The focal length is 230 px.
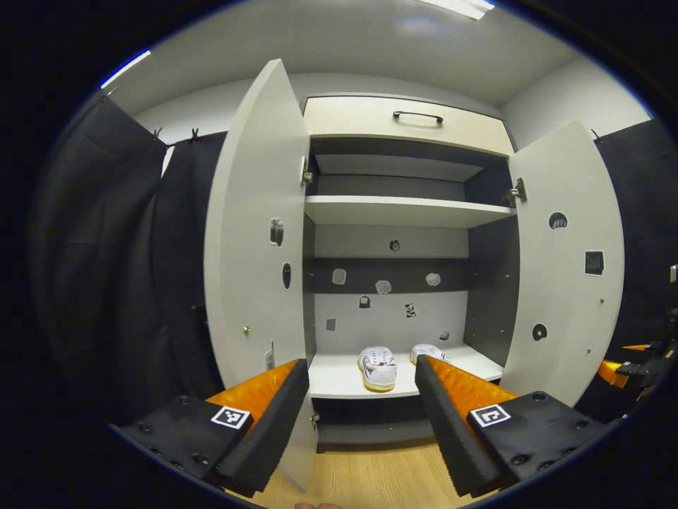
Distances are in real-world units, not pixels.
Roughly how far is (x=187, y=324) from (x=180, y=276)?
9.11 inches

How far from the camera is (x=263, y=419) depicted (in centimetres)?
6.8

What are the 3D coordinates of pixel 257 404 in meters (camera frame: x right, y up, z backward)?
(-0.041, -0.080, -0.080)

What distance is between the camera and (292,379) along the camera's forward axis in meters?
0.111

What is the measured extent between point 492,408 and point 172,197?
3.796ft

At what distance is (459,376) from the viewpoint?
97 mm

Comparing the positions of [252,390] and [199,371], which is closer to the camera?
[252,390]

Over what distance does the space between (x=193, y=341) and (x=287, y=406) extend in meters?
0.957

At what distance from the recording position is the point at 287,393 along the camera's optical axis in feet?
0.316

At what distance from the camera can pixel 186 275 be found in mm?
781

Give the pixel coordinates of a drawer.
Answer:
[404,124]

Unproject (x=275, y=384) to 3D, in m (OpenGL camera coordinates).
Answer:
(-0.038, -0.081, -0.103)

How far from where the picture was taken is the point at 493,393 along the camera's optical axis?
7.1 cm

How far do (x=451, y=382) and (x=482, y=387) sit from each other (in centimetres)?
1.8

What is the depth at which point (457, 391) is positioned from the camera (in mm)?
82

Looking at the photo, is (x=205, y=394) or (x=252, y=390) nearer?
(x=252, y=390)

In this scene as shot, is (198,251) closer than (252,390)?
No

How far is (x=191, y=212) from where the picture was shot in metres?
0.826
